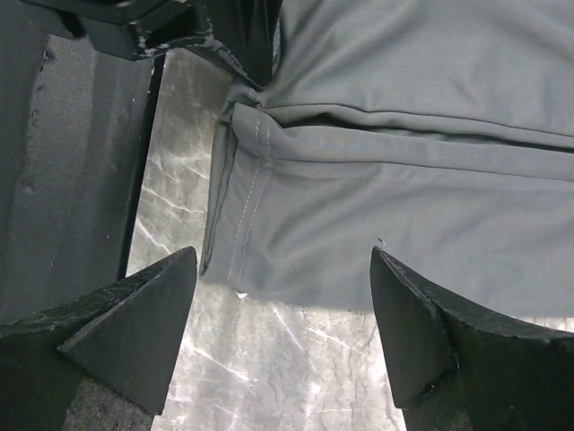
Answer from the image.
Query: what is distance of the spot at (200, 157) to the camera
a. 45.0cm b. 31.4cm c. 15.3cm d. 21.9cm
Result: d
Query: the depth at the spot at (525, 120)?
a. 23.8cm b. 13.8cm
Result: a
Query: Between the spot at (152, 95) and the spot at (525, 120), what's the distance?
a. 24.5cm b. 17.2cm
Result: a
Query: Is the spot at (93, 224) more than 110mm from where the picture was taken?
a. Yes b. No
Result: a
